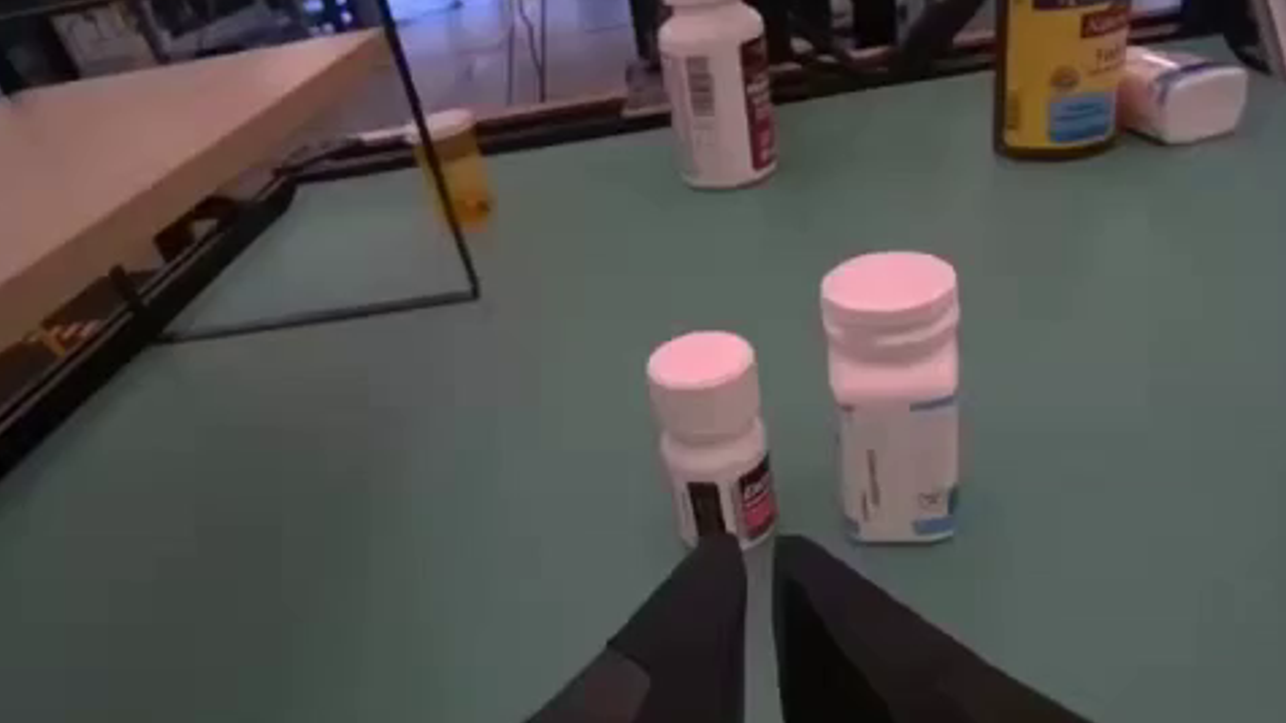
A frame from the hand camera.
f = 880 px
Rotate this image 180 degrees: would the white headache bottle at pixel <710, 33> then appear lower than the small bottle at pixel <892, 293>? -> yes
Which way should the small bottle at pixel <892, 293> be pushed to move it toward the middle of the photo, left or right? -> left
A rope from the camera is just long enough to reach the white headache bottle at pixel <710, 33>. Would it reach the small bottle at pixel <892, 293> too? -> yes
